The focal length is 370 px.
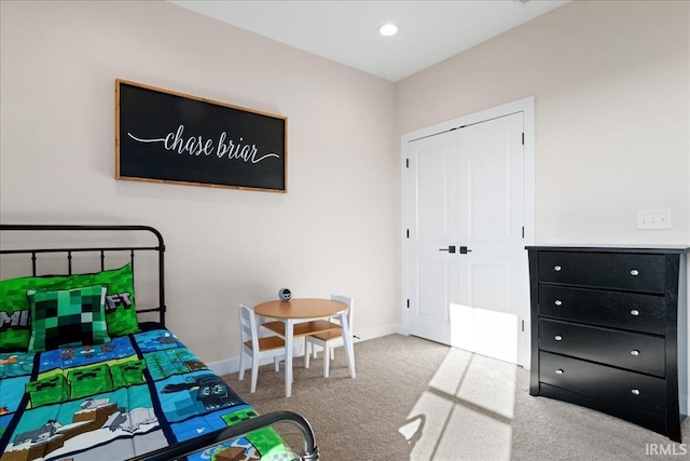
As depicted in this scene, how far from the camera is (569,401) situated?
231 centimetres

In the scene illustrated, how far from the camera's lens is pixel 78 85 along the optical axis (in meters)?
2.37

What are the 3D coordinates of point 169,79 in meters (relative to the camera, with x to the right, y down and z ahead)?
(-1.28, -1.10, 2.72)

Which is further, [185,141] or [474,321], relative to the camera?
[474,321]

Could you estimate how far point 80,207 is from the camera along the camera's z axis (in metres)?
2.38

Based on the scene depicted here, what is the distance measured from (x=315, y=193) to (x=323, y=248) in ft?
1.73

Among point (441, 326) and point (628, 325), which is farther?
point (441, 326)

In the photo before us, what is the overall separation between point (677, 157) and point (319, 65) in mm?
2826

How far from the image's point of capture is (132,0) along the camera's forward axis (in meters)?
2.56

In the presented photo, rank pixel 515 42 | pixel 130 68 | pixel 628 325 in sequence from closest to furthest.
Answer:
pixel 628 325 → pixel 130 68 → pixel 515 42

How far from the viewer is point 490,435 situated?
79.2 inches

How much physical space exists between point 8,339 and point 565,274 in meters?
3.08

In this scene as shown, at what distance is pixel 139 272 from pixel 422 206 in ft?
8.63

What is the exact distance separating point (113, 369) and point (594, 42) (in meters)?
3.47

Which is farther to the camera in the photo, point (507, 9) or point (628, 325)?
point (507, 9)

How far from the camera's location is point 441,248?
12.1 ft

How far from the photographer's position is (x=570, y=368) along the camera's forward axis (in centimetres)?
231

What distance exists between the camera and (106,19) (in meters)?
2.47

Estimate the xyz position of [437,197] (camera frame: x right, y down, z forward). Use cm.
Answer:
(92, -33, 373)

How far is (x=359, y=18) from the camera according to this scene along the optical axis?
116 inches

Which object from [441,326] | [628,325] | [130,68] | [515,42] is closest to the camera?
[628,325]

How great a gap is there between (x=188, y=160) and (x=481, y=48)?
269cm

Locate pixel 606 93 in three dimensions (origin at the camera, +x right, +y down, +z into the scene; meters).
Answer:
(1.80, -0.94, 2.57)
